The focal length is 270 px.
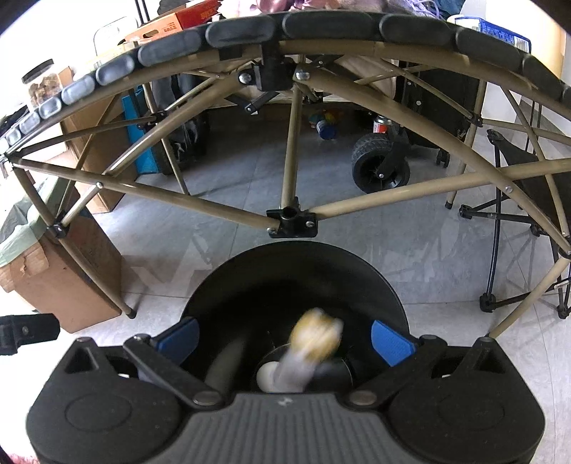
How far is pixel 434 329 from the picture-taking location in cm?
47.7

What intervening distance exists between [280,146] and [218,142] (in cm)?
29.0

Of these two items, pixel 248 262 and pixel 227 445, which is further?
pixel 248 262

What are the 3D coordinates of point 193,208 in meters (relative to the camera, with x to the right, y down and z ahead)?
(-0.091, -0.048, 0.244)

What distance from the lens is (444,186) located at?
20.0 cm

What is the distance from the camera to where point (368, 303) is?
0.932 ft

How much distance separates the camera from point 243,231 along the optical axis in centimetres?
69.2

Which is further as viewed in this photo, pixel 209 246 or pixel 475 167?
pixel 209 246

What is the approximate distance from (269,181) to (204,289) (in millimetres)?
617

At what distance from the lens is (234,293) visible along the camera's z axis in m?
0.300

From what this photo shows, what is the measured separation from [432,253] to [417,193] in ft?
1.496

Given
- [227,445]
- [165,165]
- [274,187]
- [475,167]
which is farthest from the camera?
[165,165]

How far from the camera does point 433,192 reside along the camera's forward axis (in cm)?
20.6

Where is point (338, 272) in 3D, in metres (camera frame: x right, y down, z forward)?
(0.057, 0.016, 0.291)

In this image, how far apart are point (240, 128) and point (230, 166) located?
33.5 centimetres

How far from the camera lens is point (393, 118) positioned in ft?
0.490

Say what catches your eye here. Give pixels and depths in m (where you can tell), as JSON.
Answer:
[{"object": "wheeled cart", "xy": [380, 162], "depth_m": 0.659}, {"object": "folding chair", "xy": [517, 213]}, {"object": "round black bin", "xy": [296, 257], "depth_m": 0.295}]

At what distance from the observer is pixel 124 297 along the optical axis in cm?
59.4
